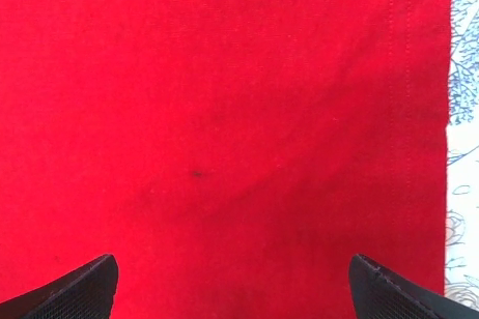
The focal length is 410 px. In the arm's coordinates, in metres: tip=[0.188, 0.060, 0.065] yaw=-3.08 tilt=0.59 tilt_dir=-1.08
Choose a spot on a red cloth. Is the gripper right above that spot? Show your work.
Red cloth: pixel (225, 123)
Going straight down, the gripper lands at: (264, 213)
Offset right in the picture ≈ -0.019 m
Offset up in the picture ≈ 0.042 m
Picture right, in the arm's axes = (cos(yaw), sin(yaw)) = (cos(-3.08), sin(-3.08)) = (-0.998, -0.062)
Picture up, in the arm's axes = (-sin(yaw), cos(yaw)) = (0.062, -0.998)
Move = offset right × picture right + offset up × picture up = -0.019 × (-0.998, -0.062) + 0.042 × (0.062, -0.998) = (0.022, -0.041) m
Target = tip + move = (0.188, 0.060) + (0.022, -0.041) = (0.210, 0.019) m
Distance to move = √(0.022² + (-0.041)²) = 0.047 m
Lined up (within 0.02 m)? 0.047 ≥ 0.02, so no
